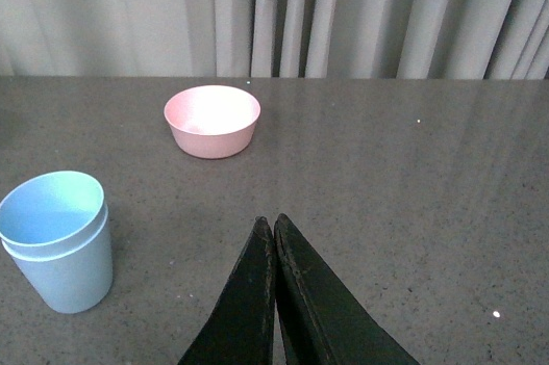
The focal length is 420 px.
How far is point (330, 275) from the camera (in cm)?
7.7
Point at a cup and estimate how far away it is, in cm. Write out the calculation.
Position in the image: (51, 222)
Opposite edges: (35, 178), (94, 304)
Size in pixels = sqrt((94 - 35)**2 + (304 - 178)**2) = 139 px
True size ~ 11.1 cm
Distance from the camera = focal length * true size / size in pixels = 420 * 11.1 / 139 = 33.5 cm
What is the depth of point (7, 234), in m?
0.292
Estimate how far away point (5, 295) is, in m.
0.343
